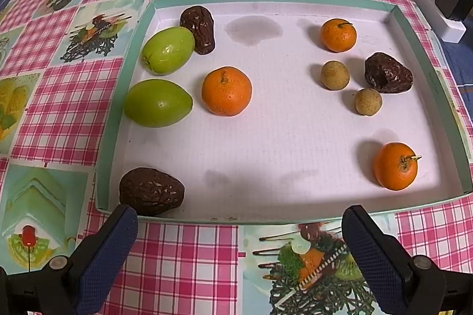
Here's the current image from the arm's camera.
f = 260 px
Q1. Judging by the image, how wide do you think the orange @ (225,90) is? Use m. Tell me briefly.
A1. I'd put it at 0.038 metres.

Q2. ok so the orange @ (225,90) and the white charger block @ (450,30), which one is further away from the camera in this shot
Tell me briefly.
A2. the white charger block

